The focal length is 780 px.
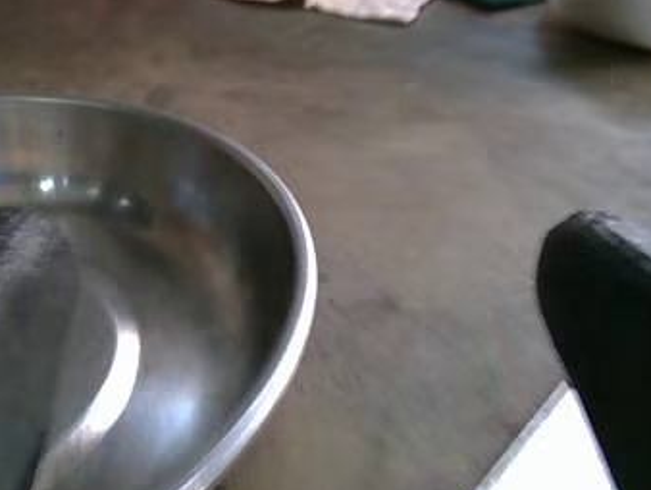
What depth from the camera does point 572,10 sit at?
1.290 feet

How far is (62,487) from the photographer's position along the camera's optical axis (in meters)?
0.170

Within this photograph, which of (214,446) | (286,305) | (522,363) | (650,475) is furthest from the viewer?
(522,363)

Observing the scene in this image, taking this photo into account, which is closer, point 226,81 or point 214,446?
point 214,446

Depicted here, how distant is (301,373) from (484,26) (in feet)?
0.916

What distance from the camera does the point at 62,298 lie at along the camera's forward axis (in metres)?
0.090

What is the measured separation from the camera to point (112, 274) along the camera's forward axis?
0.729 ft

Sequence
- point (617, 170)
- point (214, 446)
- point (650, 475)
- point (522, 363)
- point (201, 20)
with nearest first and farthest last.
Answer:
point (650, 475) < point (214, 446) < point (522, 363) < point (617, 170) < point (201, 20)

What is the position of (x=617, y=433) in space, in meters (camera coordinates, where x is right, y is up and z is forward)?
(0.031, -0.020, 0.089)

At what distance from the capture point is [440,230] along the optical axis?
259 millimetres

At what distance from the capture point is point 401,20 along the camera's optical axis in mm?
422

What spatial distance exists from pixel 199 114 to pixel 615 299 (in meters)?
0.255

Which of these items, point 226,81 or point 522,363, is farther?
point 226,81

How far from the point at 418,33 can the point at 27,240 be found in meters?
0.351

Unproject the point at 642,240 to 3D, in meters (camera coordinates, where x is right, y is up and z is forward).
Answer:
(0.034, 0.001, 0.089)

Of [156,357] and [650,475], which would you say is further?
[156,357]

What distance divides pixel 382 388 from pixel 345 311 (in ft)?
0.097

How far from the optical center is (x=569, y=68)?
1.220 feet

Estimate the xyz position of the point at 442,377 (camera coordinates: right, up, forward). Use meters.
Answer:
(0.029, -0.033, 0.205)

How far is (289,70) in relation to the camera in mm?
366

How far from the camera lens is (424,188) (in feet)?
0.920

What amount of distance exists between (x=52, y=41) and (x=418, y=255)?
0.248 metres

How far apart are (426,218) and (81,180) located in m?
0.113
